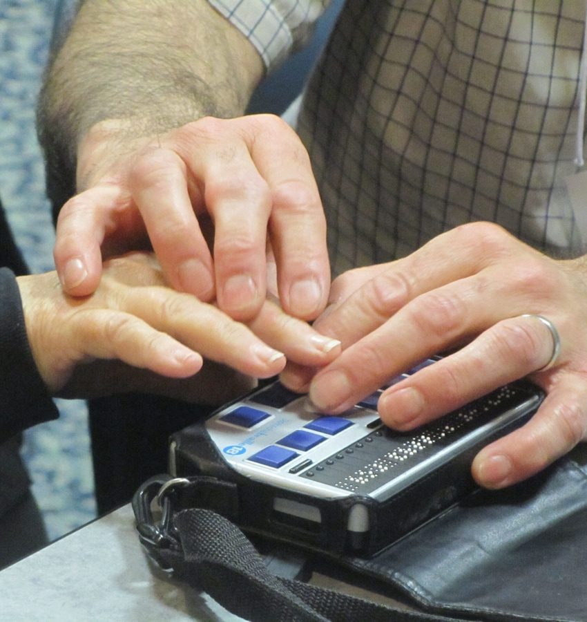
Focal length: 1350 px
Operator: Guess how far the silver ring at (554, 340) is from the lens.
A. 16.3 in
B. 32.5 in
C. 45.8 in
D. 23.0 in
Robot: D. 23.0 in
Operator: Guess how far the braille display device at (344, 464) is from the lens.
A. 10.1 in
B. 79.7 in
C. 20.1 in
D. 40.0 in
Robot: C. 20.1 in
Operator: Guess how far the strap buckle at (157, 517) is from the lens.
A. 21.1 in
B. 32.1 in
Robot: A. 21.1 in
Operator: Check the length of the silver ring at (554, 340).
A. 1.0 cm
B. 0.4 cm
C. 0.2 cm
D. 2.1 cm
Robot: D. 2.1 cm
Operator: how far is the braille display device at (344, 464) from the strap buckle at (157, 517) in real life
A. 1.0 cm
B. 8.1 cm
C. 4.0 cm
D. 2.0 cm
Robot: B. 8.1 cm
